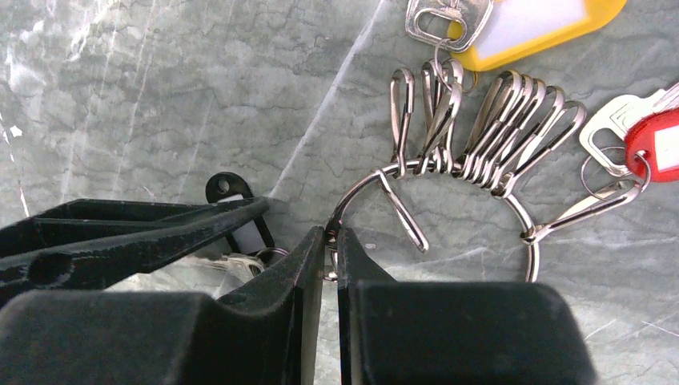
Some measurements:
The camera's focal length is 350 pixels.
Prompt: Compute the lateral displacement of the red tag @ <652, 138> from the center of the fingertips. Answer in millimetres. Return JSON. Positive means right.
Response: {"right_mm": 99}

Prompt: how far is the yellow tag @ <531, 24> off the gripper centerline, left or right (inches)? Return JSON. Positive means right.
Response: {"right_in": 2.4}

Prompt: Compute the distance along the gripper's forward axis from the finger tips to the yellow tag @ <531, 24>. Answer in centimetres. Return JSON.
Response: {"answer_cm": 2.3}

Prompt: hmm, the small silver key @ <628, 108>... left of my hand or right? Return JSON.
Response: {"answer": "right"}

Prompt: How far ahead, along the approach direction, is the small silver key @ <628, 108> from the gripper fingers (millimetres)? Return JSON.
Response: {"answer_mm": 5}

